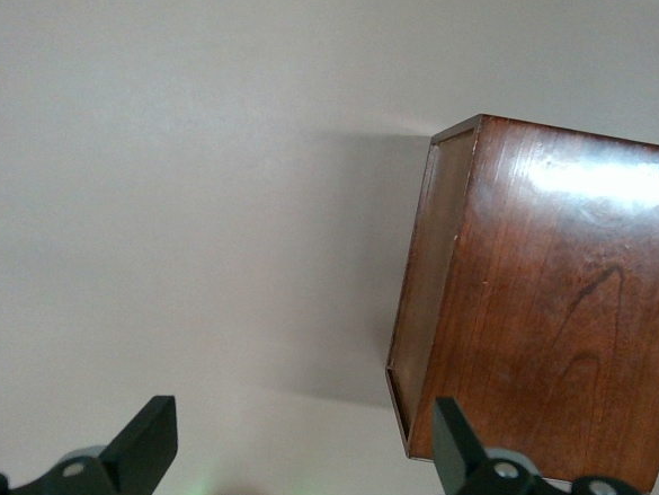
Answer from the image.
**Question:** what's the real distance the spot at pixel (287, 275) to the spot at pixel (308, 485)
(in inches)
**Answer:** approx. 13.4 inches

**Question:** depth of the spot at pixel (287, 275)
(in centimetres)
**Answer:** approx. 63.2 centimetres

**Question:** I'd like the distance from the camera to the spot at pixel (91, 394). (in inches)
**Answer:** approx. 26.2 inches

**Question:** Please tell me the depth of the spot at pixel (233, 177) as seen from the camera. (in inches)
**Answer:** approx. 24.1 inches

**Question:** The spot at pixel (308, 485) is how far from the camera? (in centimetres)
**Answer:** approx. 68.1 centimetres

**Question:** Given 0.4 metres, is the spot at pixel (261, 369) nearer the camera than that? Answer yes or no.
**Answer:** no

